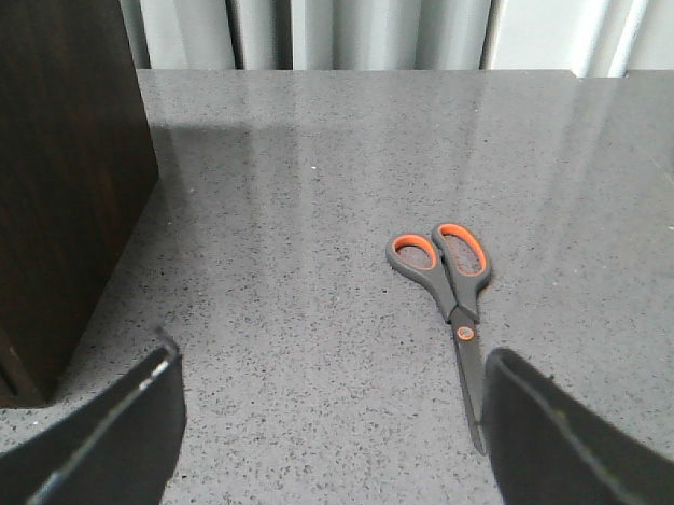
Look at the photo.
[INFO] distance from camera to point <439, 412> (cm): 31.8
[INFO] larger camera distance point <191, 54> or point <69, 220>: point <191, 54>
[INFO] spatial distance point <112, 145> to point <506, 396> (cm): 36.6
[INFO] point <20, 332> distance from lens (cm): 28.7
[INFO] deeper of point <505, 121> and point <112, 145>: point <505, 121>
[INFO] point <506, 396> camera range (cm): 10.2
